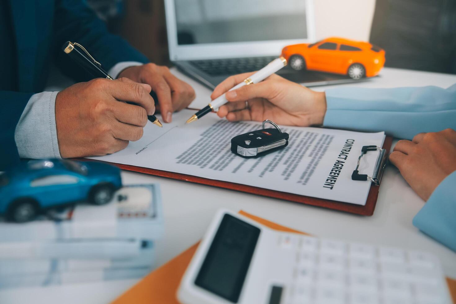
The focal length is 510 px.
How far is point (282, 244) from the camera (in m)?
0.41
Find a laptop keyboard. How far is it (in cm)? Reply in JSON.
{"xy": [232, 65], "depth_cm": 89.2}
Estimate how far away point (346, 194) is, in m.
0.49
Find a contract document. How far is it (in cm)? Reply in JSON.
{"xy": [270, 171], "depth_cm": 52.6}
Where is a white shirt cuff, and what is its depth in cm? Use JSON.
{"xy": [38, 128], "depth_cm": 56.1}
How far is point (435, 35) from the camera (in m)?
1.10
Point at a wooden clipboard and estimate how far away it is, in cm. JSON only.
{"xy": [271, 193], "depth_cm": 49.3}
